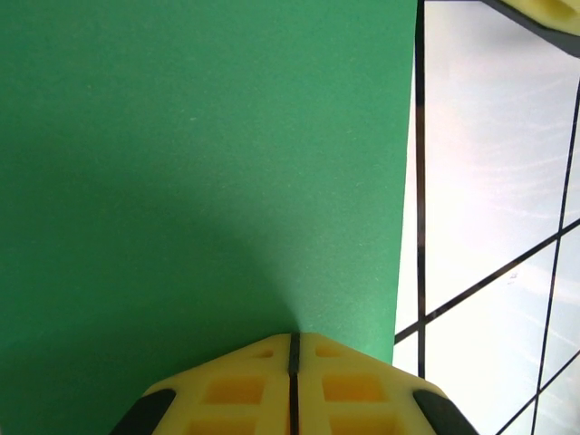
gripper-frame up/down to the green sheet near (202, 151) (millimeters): up: 53
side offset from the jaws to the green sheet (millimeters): left: 18
